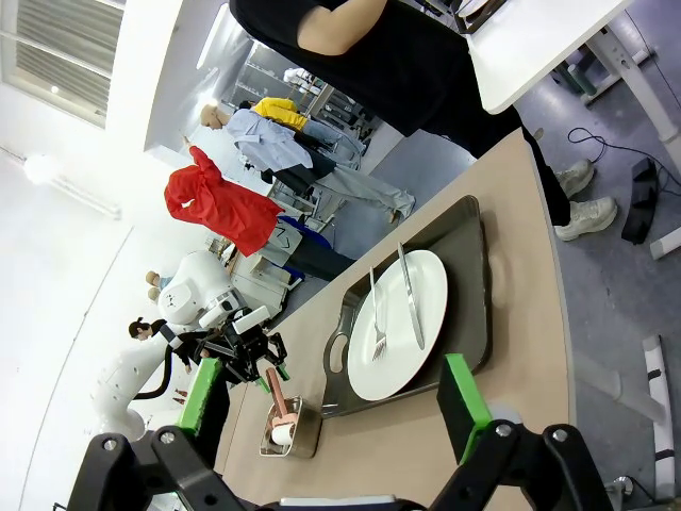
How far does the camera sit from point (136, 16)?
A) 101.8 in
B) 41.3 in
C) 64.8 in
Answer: A) 101.8 in
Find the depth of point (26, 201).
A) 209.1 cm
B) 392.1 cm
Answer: B) 392.1 cm
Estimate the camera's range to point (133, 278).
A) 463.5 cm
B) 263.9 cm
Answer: A) 463.5 cm
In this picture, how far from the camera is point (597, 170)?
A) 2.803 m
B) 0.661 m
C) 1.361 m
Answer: C) 1.361 m
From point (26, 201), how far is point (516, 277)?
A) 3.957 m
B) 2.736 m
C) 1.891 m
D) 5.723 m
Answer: D) 5.723 m
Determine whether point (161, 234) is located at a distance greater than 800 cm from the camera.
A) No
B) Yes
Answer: A) No
